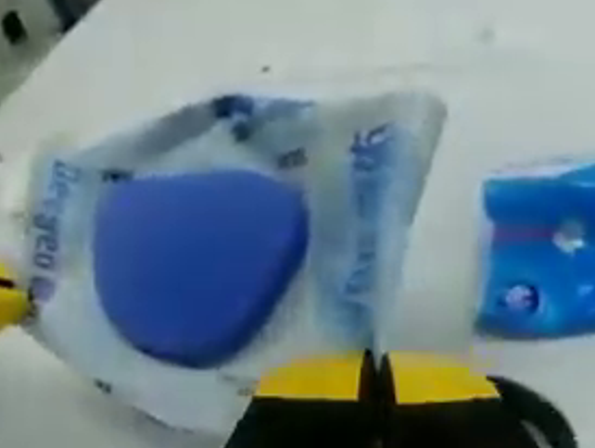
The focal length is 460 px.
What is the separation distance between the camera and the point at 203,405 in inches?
5.95

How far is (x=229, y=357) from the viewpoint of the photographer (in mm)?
154

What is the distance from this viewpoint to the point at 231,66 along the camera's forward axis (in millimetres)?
435

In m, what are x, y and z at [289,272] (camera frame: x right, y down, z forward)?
(-0.003, 0.016, 0.149)

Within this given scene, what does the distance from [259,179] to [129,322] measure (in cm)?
8.1

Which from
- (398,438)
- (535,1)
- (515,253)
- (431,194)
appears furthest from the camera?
(535,1)

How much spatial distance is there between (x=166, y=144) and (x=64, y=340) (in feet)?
0.344

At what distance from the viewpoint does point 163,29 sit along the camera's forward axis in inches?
22.44

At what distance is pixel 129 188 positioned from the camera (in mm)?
200

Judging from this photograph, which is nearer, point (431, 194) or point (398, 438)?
point (398, 438)

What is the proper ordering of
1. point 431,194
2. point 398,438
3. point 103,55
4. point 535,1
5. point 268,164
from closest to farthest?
point 398,438 → point 268,164 → point 431,194 → point 535,1 → point 103,55

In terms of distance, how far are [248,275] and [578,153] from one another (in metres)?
0.210

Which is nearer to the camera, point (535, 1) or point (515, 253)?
point (515, 253)

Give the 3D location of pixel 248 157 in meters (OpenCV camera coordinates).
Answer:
(-0.019, -0.025, 0.174)

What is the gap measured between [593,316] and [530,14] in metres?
0.295

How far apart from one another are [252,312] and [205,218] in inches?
1.67

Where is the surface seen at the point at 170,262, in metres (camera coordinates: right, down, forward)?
(-0.049, 0.016, 0.174)

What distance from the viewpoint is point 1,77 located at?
3326 mm

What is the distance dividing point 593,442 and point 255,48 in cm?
43.5

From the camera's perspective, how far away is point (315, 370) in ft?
0.341

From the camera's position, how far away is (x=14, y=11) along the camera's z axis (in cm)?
362.0

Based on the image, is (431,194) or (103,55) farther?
(103,55)

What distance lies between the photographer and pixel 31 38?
3719 millimetres
